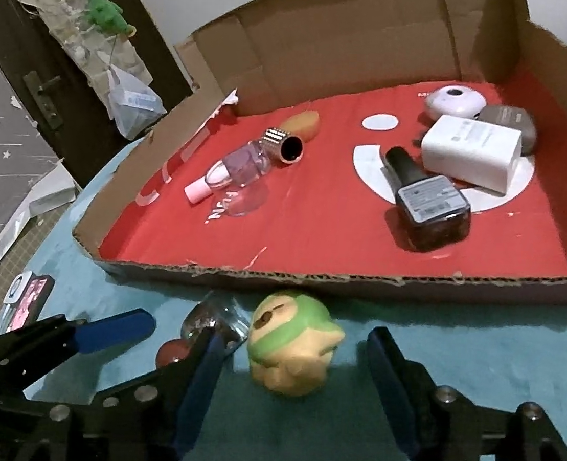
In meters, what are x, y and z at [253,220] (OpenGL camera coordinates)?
(-0.021, 0.007, -0.219)

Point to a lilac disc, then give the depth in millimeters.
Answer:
[453,99], 202 millimeters

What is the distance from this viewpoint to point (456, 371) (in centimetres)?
10.5

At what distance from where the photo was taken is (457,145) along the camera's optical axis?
0.521 ft

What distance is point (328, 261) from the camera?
170 mm

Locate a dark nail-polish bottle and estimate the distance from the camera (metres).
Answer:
(425, 201), 0.145 metres

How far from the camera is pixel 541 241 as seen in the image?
0.12m

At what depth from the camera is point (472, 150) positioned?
0.500 ft

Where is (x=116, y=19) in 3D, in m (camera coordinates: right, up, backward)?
(-0.689, 0.882, -0.940)

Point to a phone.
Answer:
(26, 298)

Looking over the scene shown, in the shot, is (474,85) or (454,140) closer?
(454,140)

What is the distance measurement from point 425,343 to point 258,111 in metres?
0.34

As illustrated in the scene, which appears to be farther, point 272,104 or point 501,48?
point 272,104

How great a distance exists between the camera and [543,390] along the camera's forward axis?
0.08m

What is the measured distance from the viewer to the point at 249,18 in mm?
285

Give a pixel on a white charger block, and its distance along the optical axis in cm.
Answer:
(471, 152), 15.2 cm

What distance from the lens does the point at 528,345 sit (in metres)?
0.10

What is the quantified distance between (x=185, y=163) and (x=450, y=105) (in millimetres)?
260

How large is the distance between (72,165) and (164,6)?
880mm

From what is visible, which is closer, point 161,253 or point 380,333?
point 380,333

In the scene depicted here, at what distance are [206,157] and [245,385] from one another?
25.2cm
